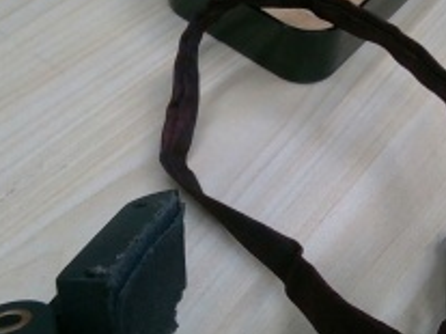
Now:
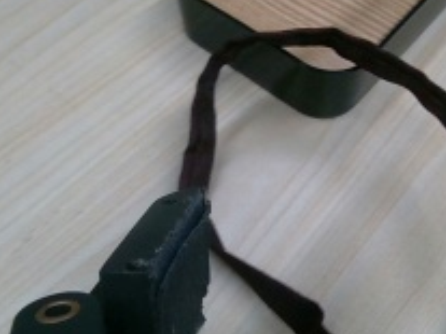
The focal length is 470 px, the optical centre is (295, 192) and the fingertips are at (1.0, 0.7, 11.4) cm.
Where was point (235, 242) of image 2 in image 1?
[218, 193]
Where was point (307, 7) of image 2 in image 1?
out of view
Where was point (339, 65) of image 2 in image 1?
[319, 25]
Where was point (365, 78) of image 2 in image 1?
[345, 45]
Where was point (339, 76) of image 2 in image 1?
[319, 42]
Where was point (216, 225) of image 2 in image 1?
[198, 179]
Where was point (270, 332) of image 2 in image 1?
[251, 276]
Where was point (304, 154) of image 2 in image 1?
[285, 115]
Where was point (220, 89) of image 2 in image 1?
[204, 56]
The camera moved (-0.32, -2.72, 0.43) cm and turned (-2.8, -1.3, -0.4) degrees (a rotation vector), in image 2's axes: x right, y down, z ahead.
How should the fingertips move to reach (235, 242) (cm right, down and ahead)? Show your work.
In image 1: (218, 193)
Lens distortion: small
With the camera's turn undone = (218, 193) rotated by (2.8, 1.3, 0.4) degrees = (229, 170)
Parallax in y = 170 − 242 = -72 px
Pixels from centre = 170 − 192 = -22 px
Depth = (focal length × move down − pixels from centre × move ahead) ÷ parallax = (470 × (-2.72) − (-22) × 0.43) ÷ (-72) = (-1278.4 − (-9.46)) ÷ (-72) = -1268.94 ÷ (-72) = 17.6 cm
Right of the camera = (x − centre x) × depth ÷ focal length = (235 − 295) × 17.6 ÷ 470 = -2.2 cm
Down from the camera = (y − centre y) × depth ÷ focal length = (242 − 192) × 17.6 ÷ 470 = 1.9 cm
Offset = (right, down, depth) − fingertips = (-2.2, 1.9, 17.6) − (1.0, 0.7, 11.4) = (-3.2, 1.2, 6.2) cm
Is that point where the fingertips would close? no
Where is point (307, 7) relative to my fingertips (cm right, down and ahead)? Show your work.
In image 1: out of view, so can't triangulate
Estimated depth ≈ 22.3 cm
Right of the camera = (x − centre x) × depth ÷ focal length = (307 − 295) × 22.3 ÷ 470 = 0.6 cm
Down from the camera = (y − centre y) × depth ÷ focal length = (7 − 192) × 22.3 ÷ 470 = -8.8 cm
Offset = (right, down, depth) − fingertips = (0.6, -8.8, 22.3) − (1.0, 0.7, 11.4) = (-0.4, -9.5, 10.9) cm
Is that point where the fingertips would close? no
